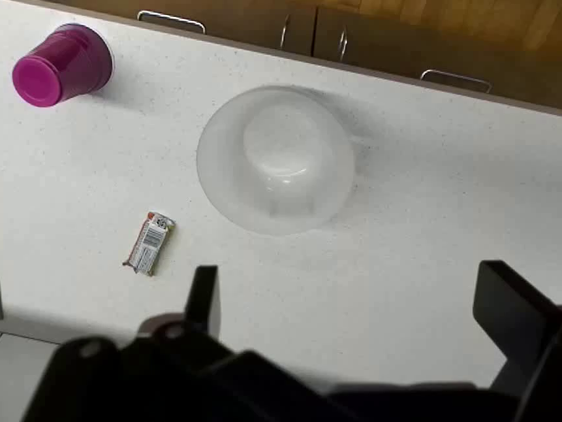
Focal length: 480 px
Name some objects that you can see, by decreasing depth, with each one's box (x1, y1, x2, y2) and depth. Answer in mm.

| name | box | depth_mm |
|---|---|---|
| translucent plastic bowl | [197, 87, 355, 235] | 684 |
| magenta plastic cup | [12, 24, 114, 107] | 563 |

